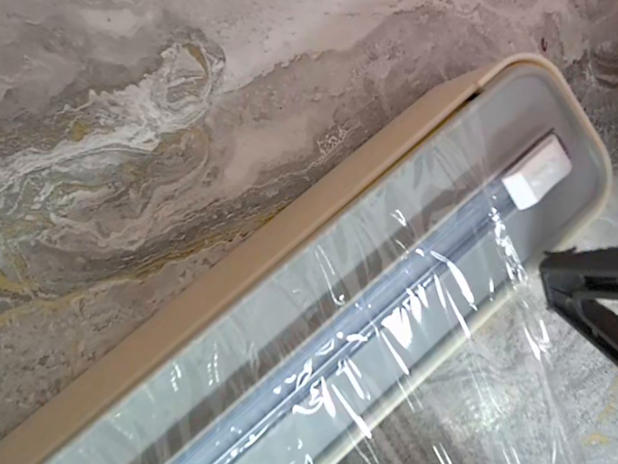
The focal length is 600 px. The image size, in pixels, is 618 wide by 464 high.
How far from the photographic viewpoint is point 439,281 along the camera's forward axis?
0.166 metres

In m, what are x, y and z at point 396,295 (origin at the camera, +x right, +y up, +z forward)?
(0.024, -0.015, 0.164)

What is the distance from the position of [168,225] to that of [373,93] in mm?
86

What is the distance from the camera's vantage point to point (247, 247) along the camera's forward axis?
0.193 m

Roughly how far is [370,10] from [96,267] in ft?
0.420

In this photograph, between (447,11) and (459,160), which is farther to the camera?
(447,11)

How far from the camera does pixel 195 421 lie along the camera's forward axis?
159mm

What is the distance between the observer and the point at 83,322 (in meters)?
0.212

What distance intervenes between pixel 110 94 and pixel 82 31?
0.070 ft

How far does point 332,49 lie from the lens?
8.58 inches

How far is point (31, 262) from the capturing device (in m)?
0.207

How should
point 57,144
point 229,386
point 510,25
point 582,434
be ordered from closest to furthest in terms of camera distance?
point 229,386
point 57,144
point 510,25
point 582,434

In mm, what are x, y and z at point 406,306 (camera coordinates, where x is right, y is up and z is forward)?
(27, -18, 164)

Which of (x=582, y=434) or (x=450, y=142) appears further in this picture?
(x=582, y=434)

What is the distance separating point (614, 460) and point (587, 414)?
0.024 meters

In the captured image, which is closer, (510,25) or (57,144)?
(57,144)

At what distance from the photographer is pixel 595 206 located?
176 mm

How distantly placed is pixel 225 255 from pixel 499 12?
138 millimetres

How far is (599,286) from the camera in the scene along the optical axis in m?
0.145

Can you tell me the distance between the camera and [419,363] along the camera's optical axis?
0.169 m

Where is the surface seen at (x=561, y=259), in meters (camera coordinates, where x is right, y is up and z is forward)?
(0.069, -0.007, 0.159)

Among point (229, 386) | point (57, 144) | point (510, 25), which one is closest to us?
point (229, 386)

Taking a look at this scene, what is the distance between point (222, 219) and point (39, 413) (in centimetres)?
7.8
